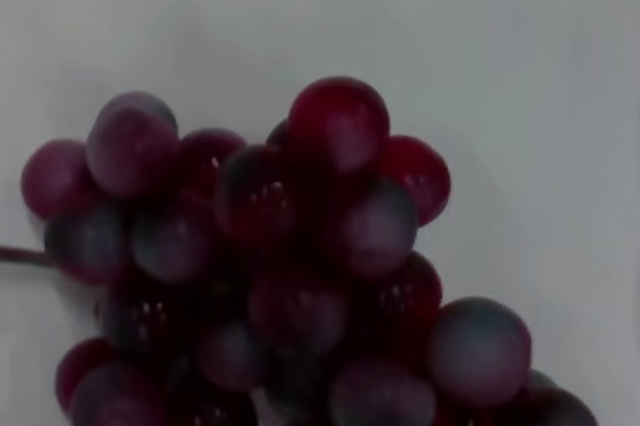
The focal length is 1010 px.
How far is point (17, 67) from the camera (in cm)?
25.2
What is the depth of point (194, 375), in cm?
20.4
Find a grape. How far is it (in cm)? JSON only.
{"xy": [287, 297], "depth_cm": 18.1}
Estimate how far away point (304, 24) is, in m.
0.264
